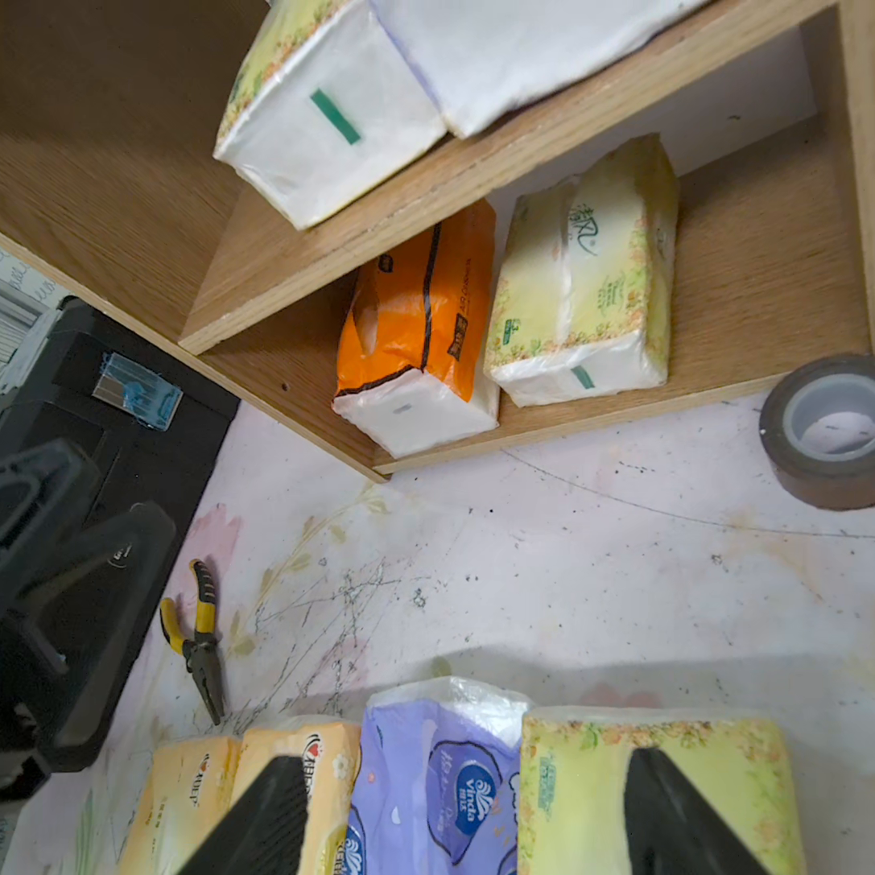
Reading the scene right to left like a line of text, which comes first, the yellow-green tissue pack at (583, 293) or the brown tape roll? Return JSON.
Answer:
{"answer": "the brown tape roll"}
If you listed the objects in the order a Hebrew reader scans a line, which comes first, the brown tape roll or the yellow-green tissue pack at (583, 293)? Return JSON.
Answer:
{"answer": "the brown tape roll"}
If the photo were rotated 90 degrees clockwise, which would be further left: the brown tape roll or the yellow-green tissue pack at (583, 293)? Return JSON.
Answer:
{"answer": "the brown tape roll"}
